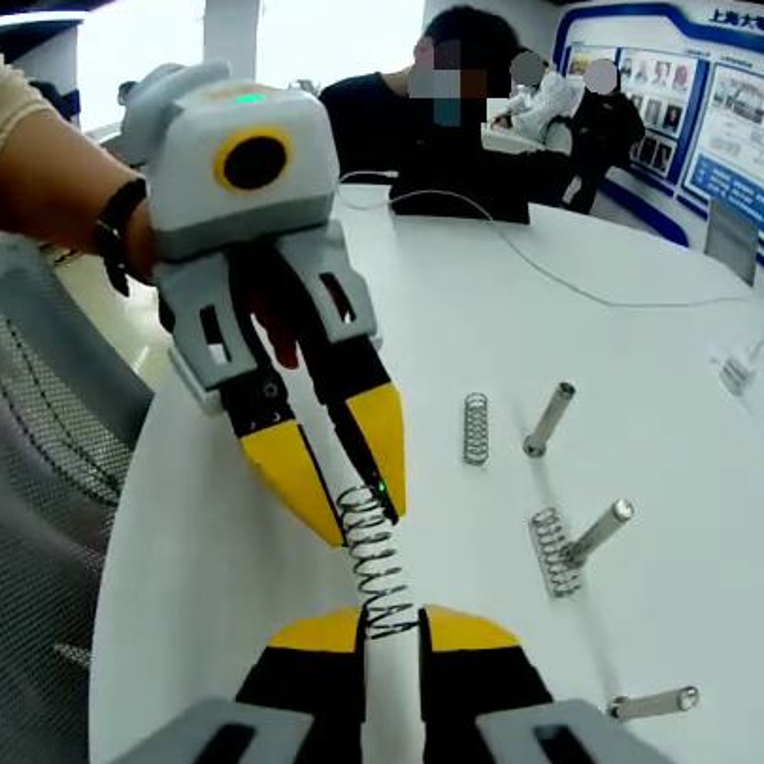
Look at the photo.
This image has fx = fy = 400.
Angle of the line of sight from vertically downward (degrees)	47
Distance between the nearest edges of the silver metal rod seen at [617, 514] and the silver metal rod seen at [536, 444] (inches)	2.7
